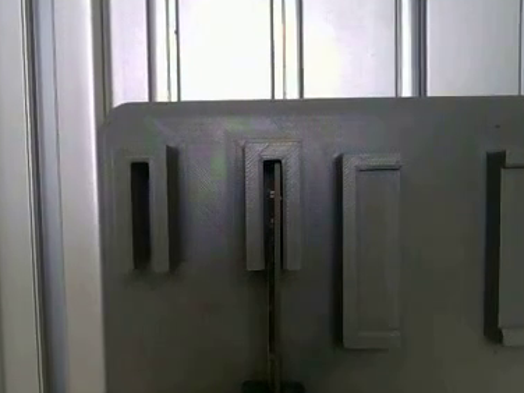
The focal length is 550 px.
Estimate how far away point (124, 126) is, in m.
0.17
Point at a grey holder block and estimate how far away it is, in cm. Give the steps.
Location: (370, 176)
Edges: (371, 155), (371, 347)
Size in the image = 347 - 155 = 192 px
Physical size ≈ 5.6 cm
Distance from the camera = focal length × physical size / size in the image = 550 × 5.6 / 192 = 16.0 cm
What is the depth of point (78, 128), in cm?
17.5
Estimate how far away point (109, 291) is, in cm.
17.1
